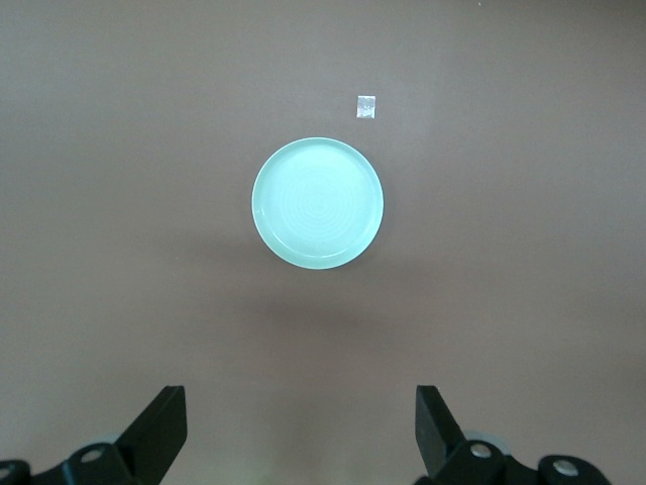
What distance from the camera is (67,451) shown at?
25.96 inches

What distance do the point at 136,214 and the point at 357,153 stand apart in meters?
0.335

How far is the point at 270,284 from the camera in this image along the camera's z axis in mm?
591

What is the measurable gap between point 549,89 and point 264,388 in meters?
0.604

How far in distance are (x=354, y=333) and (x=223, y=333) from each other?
204 mm

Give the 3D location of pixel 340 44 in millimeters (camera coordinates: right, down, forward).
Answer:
(19, -271, 522)

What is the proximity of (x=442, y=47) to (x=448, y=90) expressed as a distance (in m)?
0.055

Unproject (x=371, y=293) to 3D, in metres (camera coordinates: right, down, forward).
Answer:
(0.069, 0.070, 0.590)

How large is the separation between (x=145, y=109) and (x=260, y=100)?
163 millimetres

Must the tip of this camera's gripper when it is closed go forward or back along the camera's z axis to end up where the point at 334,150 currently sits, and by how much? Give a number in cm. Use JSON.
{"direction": "forward", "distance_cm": 38.2}

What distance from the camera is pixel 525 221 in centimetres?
56.2

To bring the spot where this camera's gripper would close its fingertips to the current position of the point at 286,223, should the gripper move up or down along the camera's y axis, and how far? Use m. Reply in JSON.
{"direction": "up", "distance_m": 0.096}

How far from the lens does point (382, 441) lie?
0.639 meters

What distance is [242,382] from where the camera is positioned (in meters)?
0.624

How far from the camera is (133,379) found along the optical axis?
62.9cm

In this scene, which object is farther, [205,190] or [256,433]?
[256,433]

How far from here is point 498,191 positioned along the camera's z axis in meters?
0.555

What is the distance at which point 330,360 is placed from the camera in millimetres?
613

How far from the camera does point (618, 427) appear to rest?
0.623 meters

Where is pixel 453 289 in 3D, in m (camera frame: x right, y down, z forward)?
(0.191, 0.064, 0.585)

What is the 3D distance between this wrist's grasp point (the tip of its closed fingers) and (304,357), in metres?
0.463

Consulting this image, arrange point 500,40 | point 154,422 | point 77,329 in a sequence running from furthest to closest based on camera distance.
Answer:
1. point 77,329
2. point 500,40
3. point 154,422

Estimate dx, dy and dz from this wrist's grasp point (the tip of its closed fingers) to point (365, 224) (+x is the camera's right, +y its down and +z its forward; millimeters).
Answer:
(67, -94, 400)

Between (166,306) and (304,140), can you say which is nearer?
(304,140)

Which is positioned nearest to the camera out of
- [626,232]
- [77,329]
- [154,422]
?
[154,422]

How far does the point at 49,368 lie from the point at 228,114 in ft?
1.640

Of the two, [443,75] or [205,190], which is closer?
[443,75]
